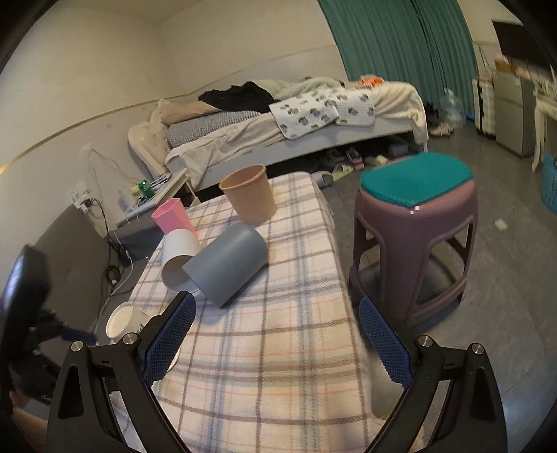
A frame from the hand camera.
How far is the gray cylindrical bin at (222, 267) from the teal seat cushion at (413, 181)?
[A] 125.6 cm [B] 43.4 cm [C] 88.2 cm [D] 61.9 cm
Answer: [B] 43.4 cm
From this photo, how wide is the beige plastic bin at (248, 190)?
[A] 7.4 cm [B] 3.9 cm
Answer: [A] 7.4 cm
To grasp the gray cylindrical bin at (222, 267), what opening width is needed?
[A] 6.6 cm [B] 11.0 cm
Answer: [A] 6.6 cm
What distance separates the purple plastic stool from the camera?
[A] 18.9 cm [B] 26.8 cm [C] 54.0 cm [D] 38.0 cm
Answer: [D] 38.0 cm
